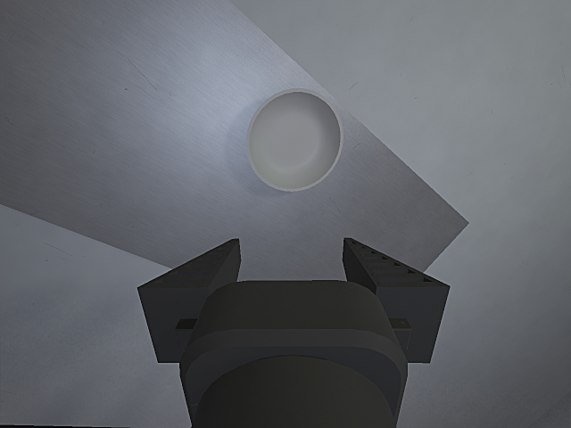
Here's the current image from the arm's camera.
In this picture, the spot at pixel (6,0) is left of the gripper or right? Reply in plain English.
I'm going with left.
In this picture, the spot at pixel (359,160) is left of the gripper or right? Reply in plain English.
I'm going with right.
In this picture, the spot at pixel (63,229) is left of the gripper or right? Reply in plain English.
I'm going with left.
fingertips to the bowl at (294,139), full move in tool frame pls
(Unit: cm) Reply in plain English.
0.4 centimeters to the right, 4.6 centimeters up and 13.3 centimeters forward to get there.
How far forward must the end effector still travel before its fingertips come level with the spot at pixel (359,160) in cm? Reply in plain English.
About 15.8 centimeters along the axis.
